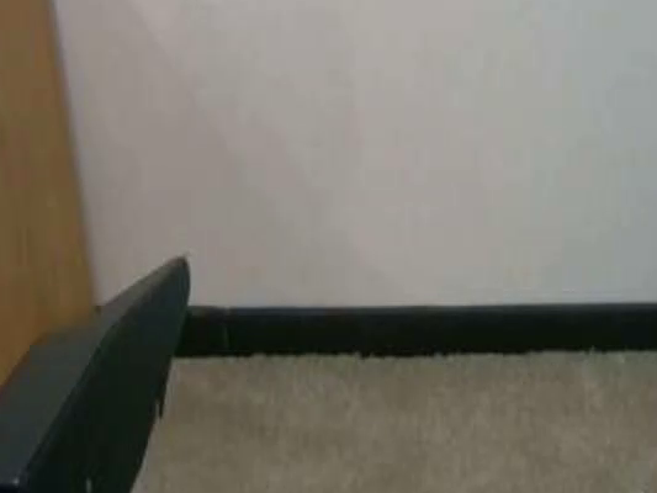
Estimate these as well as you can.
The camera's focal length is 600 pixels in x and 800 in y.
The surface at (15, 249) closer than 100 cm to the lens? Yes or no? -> Yes.
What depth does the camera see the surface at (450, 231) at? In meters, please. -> 0.696 m.
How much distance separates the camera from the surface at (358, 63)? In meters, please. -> 0.635 m.
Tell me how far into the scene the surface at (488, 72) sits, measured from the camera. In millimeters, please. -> 629 mm.
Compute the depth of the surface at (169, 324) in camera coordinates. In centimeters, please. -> 12.5 cm.
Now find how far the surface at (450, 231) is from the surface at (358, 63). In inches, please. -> 7.3 in.
